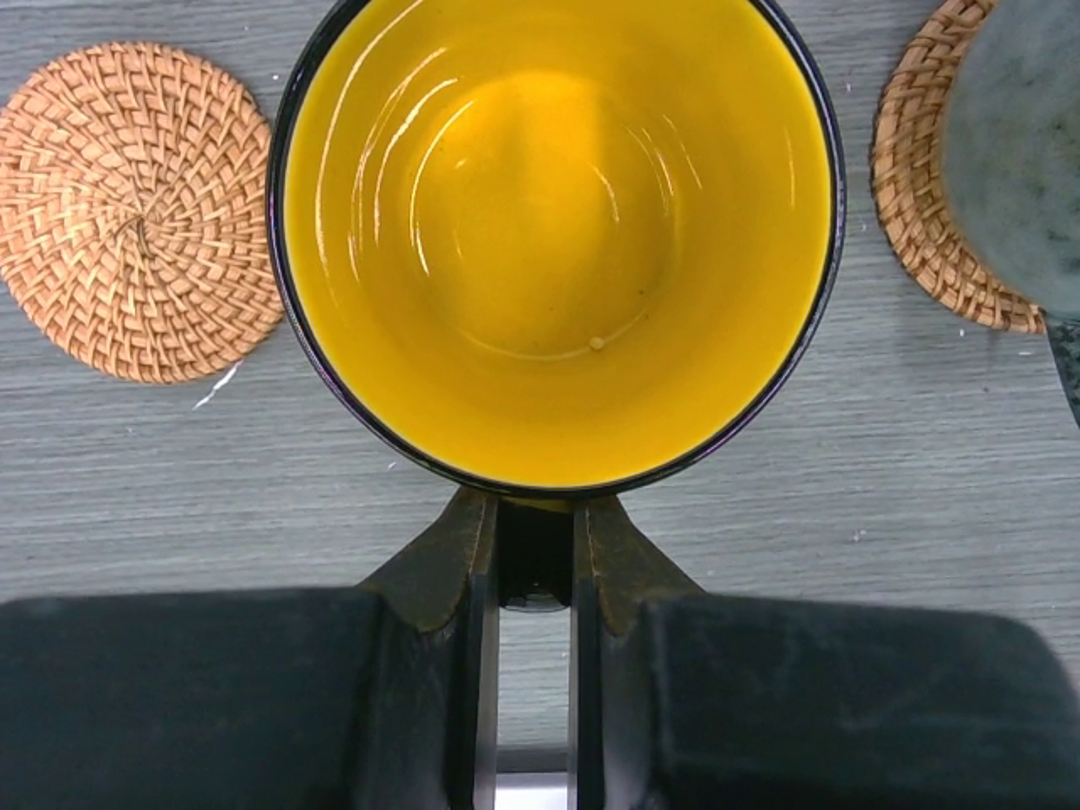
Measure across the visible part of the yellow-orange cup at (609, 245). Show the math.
True span: about 8.3 cm
Edge pixels: (286, 245), (829, 245)
Span in the image = 829 - 286 = 543 px
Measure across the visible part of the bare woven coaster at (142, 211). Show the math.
True span: about 9.9 cm
Edge pixels: (141, 43), (141, 380)
Span in the image = 380 - 43 = 337 px
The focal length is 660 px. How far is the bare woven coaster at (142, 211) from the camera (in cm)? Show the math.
Depth = focal length * true span / span in the image = 660 * 9.9 / 337 = 19.4 cm
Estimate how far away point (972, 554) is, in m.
0.22
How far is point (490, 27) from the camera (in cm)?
11.0
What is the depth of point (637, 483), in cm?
11.0
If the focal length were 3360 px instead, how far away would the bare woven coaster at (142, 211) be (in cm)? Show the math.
Depth = focal length * true span / span in the image = 3360 * 9.9 / 337 = 98.7 cm
